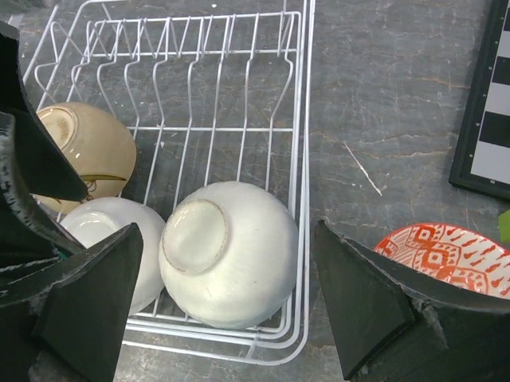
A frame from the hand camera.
Q1. To pick up the big white bowl seen at x=229, y=243, how wide is it across?
A1. 9.9 centimetres

Q2. what depth is the big white bowl seen at x=229, y=243 at
A2. 23.0 centimetres

Q3. Could you estimate how far the red-patterned bowl seen at x=442, y=250 is from the camera?
A3. 26.5 centimetres

